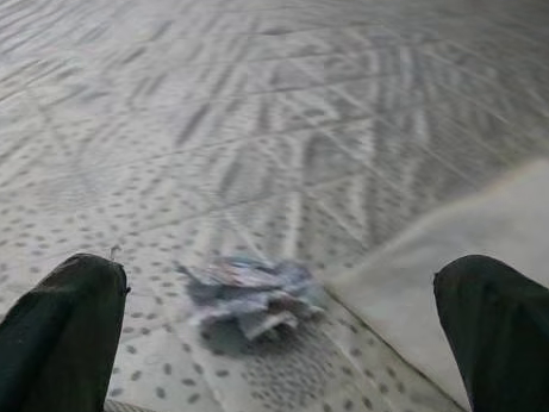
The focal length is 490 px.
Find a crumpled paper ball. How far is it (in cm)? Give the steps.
Pixel: (250, 297)
Endpoints: (193, 308), (315, 282)
Apparent size = sqrt((315 - 193)**2 + (308 - 282)**2) = 125 px
Actual size ~ 9.4 cm
Distance from the camera = focal length * actual size / apparent size = 490 * 9.4 / 125 = 36.8 cm
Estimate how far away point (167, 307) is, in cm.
35.8
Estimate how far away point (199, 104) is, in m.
0.59
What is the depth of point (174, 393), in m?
0.31
